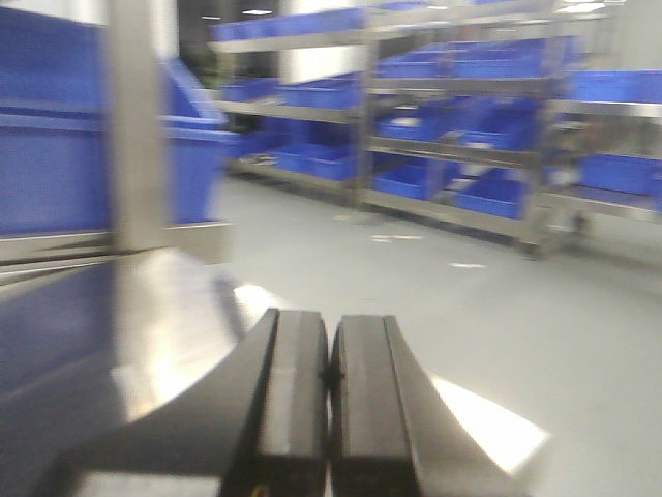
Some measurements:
Depth-wise, of the steel upright post @ (134, 124) and point (393, 331), the nearer is point (393, 331).
Point (548, 359) has a depth from the camera of 1896 mm.
Between point (356, 305) and point (394, 392), the more distant from the lens is point (356, 305).
The distance of point (394, 392) from the steel upright post @ (134, 124) is about 645 mm.
As far as I can tell, point (442, 419) is 79 mm from the camera.
Between point (639, 440) and point (348, 291), the more distant from the lens is point (348, 291).
